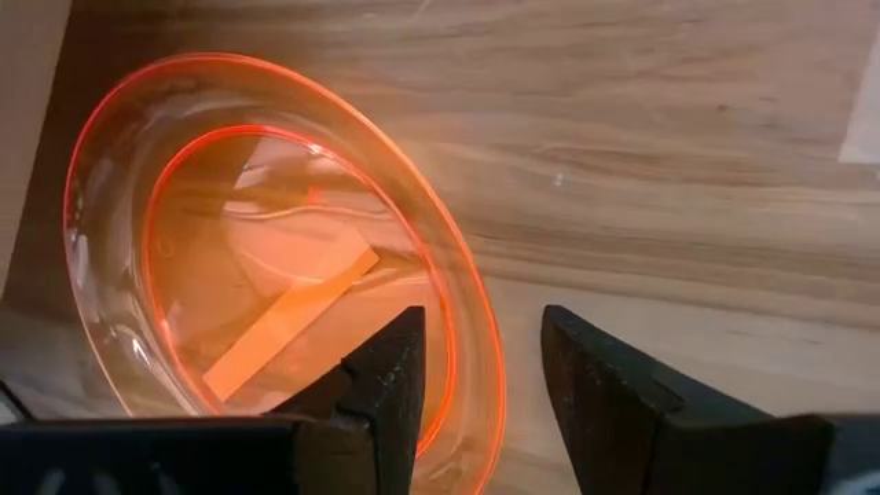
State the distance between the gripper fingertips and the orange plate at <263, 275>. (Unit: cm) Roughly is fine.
8 centimeters
